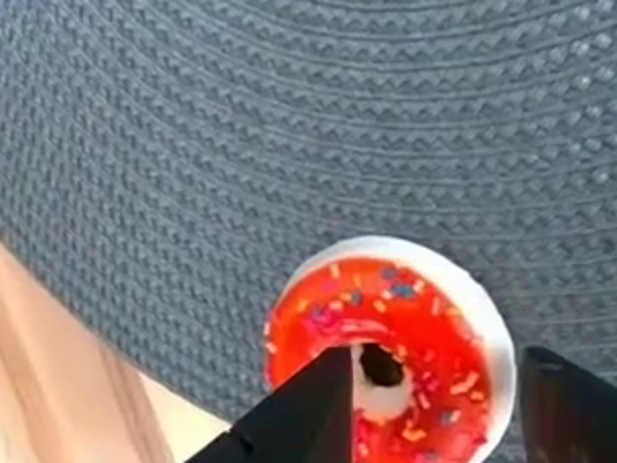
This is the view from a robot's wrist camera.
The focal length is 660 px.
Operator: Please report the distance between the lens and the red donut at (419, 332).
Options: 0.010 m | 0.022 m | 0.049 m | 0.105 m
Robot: 0.105 m
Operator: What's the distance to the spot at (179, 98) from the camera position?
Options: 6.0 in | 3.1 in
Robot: 6.0 in
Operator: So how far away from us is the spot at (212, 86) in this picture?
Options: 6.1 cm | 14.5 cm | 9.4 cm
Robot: 14.5 cm
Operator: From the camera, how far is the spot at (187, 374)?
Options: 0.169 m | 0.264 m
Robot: 0.169 m
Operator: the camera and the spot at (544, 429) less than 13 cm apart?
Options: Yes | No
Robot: Yes
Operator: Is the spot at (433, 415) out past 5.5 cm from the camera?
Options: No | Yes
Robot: Yes
